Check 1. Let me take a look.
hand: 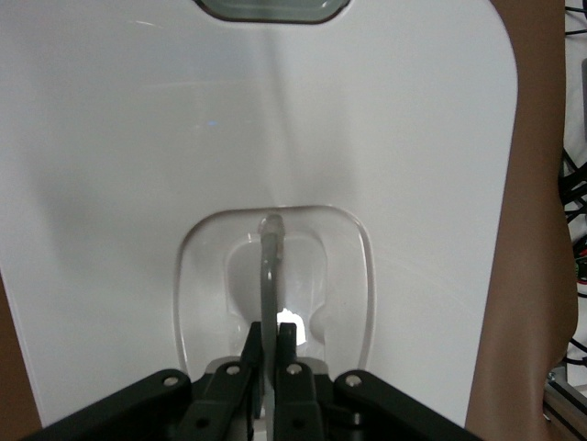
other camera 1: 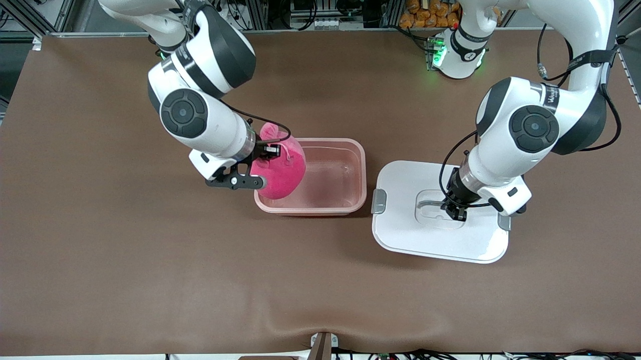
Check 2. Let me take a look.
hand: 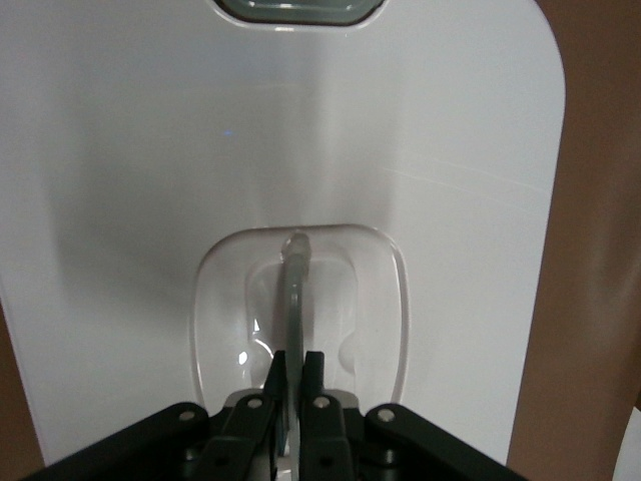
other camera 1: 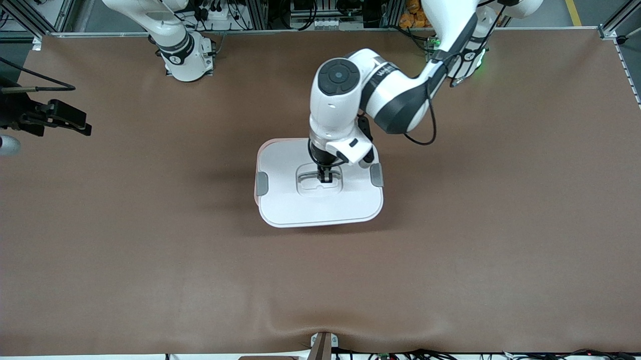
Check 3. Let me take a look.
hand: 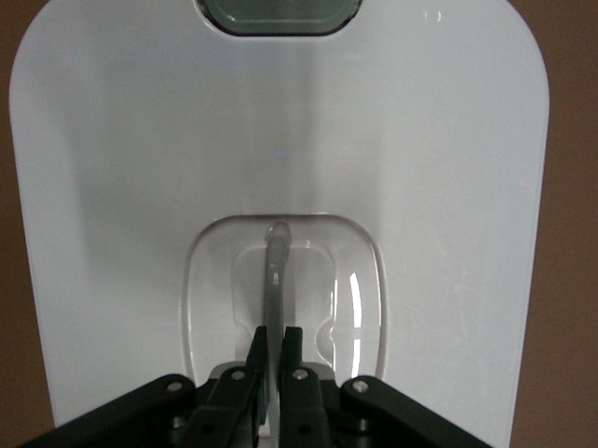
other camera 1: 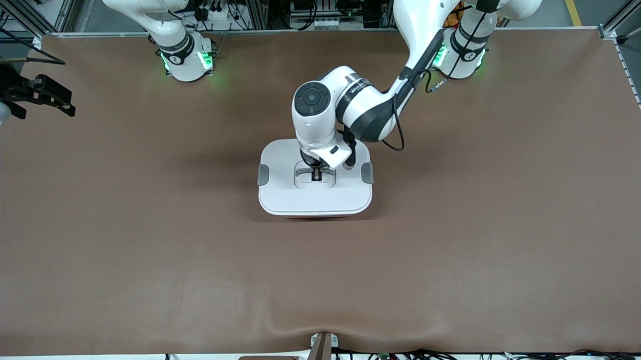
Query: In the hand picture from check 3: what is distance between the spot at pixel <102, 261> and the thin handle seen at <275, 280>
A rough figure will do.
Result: I get 4 in.
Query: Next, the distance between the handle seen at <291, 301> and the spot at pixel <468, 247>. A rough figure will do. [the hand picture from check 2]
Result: It's about 5 in.
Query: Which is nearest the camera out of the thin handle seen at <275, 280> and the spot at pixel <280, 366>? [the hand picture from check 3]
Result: The nearer one is the spot at pixel <280, 366>.
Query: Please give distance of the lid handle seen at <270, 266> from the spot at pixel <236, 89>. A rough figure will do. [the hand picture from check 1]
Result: It comes to 3 in.
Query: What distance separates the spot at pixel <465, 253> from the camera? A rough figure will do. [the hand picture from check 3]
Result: Close to 8 in.
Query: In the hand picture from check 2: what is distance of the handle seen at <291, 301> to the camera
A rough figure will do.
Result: 7 in, roughly.
